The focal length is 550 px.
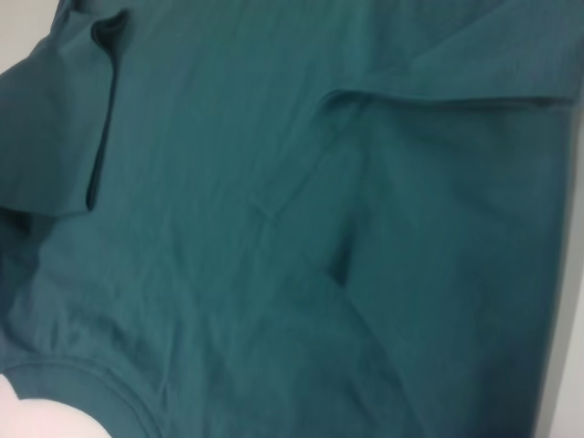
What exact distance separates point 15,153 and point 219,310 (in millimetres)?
258

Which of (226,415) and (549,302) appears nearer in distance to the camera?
(549,302)

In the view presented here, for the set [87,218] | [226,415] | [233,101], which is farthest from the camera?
[87,218]

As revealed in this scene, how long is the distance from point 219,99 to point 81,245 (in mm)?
141

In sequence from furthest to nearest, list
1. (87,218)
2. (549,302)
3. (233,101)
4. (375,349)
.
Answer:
1. (87,218)
2. (233,101)
3. (375,349)
4. (549,302)

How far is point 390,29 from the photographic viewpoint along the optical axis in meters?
0.276

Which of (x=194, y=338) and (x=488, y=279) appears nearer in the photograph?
(x=488, y=279)

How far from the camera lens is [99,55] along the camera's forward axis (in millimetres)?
434

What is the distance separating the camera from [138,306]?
0.327 metres

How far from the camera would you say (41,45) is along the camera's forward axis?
0.472 metres

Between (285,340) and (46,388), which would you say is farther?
(46,388)

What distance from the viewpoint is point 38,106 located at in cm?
45.5

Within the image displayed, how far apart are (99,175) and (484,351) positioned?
297 millimetres

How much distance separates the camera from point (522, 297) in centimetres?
20.0

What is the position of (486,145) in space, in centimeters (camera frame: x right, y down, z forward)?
(7.7, -3.1, 22.6)

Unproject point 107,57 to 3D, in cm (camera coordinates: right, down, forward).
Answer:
(-14.7, -12.7, 43.1)

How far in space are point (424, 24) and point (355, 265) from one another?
0.394ft

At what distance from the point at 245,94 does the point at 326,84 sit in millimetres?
59

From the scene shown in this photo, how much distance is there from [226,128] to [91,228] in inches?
5.01

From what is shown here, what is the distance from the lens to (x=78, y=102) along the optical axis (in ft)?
1.426

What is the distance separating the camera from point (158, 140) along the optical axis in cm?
36.7

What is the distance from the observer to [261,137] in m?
0.310

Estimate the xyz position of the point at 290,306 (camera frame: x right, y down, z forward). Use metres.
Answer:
(-0.003, 0.040, 0.260)
